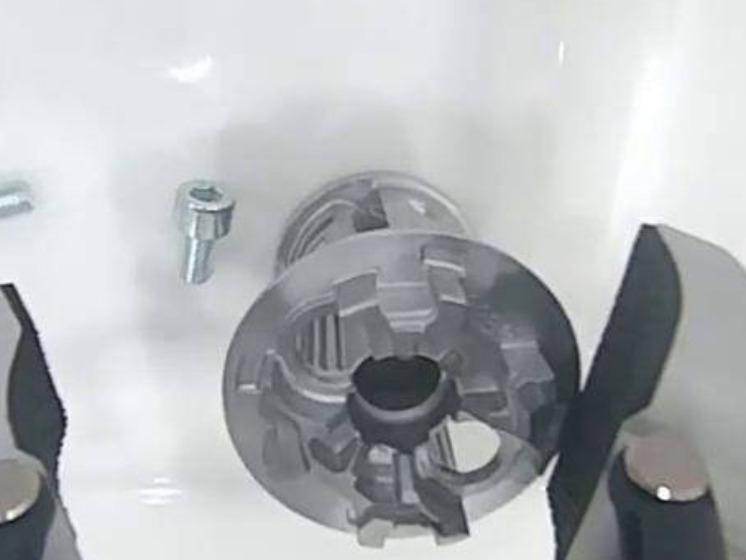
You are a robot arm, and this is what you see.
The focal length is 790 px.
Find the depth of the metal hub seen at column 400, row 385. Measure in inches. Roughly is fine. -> 4 inches
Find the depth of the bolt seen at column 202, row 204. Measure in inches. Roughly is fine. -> 7 inches
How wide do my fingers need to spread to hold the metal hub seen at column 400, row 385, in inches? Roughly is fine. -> 2 inches
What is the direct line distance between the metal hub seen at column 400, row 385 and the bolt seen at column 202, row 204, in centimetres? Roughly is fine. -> 8 centimetres
